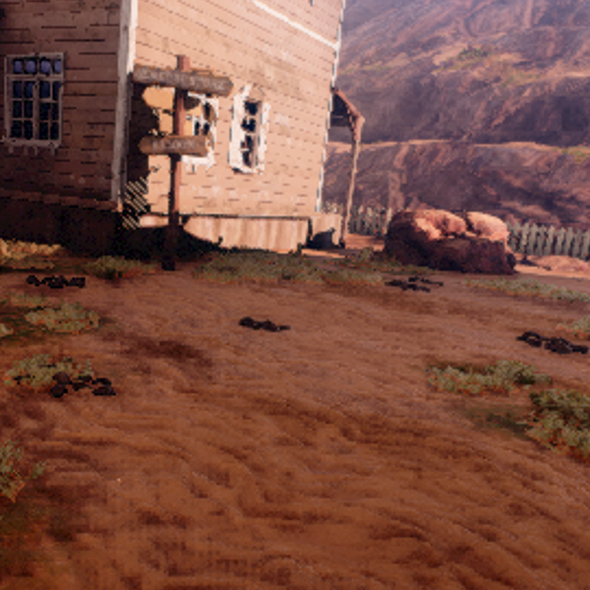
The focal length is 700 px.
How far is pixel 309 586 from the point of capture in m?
2.75

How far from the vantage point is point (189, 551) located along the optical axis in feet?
9.57

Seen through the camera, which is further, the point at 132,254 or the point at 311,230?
the point at 311,230

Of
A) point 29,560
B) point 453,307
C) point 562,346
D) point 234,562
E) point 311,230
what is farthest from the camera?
point 311,230

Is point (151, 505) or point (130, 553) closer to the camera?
point (130, 553)

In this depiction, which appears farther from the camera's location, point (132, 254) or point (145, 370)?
point (132, 254)

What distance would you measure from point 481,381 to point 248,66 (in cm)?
1002

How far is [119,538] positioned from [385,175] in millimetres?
26560

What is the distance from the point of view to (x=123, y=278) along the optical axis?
32.2 feet

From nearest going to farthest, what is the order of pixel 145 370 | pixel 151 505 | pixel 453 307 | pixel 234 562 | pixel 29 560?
1. pixel 29 560
2. pixel 234 562
3. pixel 151 505
4. pixel 145 370
5. pixel 453 307

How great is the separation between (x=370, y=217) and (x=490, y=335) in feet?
59.3

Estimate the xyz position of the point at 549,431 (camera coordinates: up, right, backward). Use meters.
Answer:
(-0.99, 1.77, -5.15)

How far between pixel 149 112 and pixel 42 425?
8.66 meters

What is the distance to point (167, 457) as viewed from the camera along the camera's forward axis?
12.6 ft

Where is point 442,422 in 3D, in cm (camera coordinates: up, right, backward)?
(-95, 104, -520)

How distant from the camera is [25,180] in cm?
1228

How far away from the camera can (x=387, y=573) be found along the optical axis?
2.95 metres

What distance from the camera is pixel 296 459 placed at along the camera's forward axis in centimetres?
413

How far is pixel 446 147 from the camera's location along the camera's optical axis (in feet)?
94.4

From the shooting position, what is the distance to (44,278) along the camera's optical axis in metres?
9.02

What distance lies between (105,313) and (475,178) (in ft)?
69.9

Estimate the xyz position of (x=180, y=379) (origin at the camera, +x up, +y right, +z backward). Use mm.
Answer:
(-692, -941, -5501)

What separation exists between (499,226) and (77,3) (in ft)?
35.0
